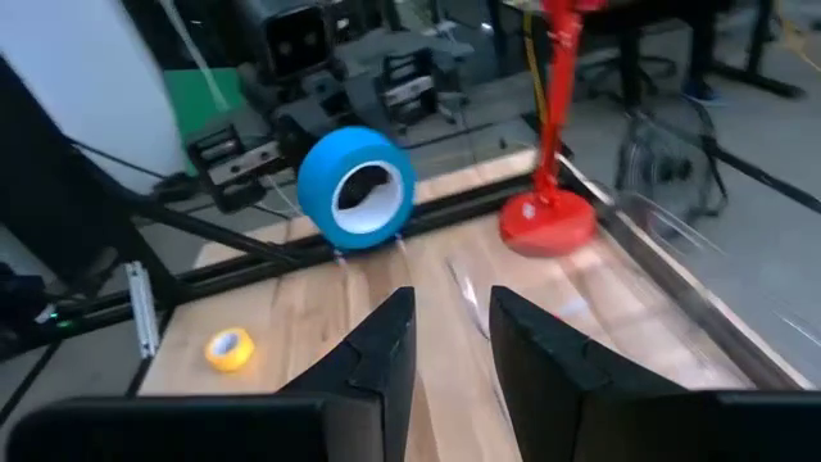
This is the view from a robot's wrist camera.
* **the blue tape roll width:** 0.063 meters.
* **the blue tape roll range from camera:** 0.205 meters.
